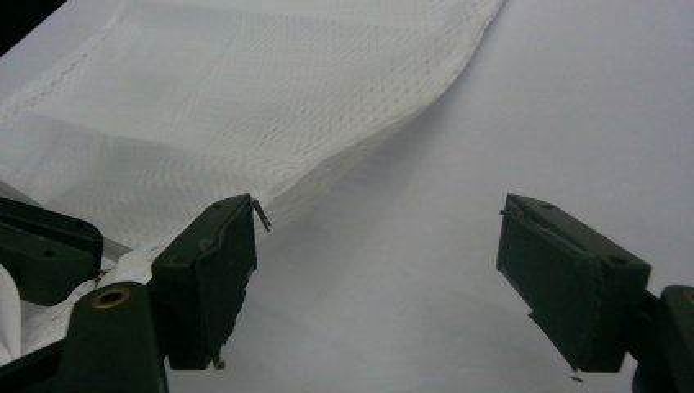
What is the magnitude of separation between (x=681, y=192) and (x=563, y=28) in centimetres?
11.1

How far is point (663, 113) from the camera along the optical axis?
0.164 meters

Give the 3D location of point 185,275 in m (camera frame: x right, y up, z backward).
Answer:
(-0.030, -0.015, -0.067)

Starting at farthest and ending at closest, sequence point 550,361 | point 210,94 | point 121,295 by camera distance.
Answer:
point 210,94 → point 550,361 → point 121,295

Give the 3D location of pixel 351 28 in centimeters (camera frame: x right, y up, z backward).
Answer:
(0.3, 12.1, -25.6)

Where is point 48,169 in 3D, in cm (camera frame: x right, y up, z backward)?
(-22.9, 2.0, -27.1)

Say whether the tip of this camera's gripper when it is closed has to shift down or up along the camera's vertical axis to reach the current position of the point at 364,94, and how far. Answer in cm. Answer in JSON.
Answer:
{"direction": "up", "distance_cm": 7.0}

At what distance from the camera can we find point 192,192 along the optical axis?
21.2 centimetres

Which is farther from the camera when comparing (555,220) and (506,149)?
(506,149)

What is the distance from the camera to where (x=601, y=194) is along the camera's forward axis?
155 millimetres

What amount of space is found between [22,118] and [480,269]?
0.404 m

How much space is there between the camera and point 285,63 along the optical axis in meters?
0.259

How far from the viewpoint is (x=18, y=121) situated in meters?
0.319

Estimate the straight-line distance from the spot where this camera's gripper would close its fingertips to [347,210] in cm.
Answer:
7.2

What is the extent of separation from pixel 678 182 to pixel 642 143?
2.2 cm

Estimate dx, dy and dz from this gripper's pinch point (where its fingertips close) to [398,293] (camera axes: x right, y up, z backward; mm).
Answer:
(14, -37, -45)

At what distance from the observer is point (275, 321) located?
0.538 feet

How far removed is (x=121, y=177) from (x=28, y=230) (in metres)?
0.109

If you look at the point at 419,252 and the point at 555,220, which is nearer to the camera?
the point at 555,220

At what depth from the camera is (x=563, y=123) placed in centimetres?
17.5

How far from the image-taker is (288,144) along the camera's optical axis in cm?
21.7

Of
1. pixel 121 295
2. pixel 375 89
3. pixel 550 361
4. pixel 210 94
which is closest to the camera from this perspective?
pixel 121 295

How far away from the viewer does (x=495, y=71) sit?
0.202 meters

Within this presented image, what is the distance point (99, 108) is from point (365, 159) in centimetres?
24.7

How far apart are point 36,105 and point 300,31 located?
26.0 centimetres

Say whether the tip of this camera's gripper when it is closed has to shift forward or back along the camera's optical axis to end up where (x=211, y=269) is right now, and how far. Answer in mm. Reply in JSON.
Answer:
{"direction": "back", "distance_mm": 40}
